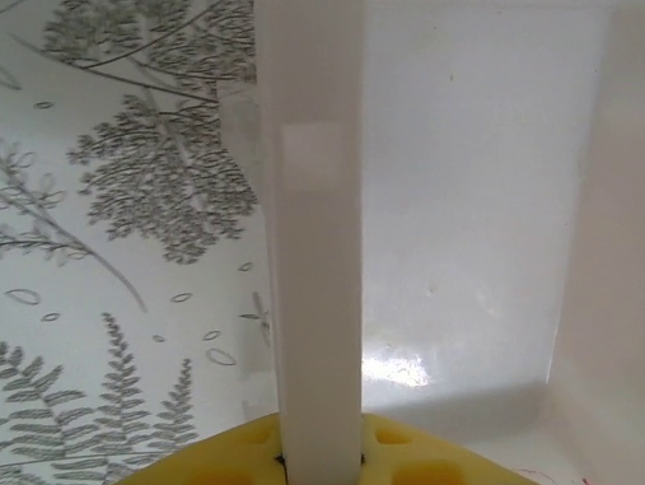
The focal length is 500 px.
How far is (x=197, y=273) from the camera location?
14.9cm

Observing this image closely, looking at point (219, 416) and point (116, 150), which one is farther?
point (219, 416)

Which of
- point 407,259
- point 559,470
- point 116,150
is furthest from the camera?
point 559,470

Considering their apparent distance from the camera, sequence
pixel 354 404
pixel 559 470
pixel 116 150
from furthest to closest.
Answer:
pixel 559 470, pixel 116 150, pixel 354 404

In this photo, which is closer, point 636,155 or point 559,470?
point 636,155

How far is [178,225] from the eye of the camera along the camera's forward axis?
0.14 m

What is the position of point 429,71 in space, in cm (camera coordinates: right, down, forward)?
(3.1, -4.9, 14.5)

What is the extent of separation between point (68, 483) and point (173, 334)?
0.198 feet

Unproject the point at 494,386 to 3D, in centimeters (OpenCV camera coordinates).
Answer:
(6.2, 5.2, 17.8)

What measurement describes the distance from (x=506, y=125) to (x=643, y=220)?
50mm

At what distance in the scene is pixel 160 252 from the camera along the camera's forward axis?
0.478 feet

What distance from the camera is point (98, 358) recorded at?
0.15m

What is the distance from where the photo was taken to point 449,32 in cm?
14.3

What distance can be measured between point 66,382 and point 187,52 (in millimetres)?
104

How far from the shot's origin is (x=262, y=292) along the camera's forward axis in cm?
15.5

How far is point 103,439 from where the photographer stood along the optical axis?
154 millimetres

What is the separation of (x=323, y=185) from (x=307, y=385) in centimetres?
2.8

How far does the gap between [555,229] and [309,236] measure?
5.17 inches

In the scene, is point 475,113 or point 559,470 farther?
point 559,470

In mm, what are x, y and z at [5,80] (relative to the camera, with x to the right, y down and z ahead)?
(-82, -42, 127)

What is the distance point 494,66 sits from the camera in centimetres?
15.0

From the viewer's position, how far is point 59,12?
12.7cm

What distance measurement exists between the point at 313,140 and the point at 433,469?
4.8 cm
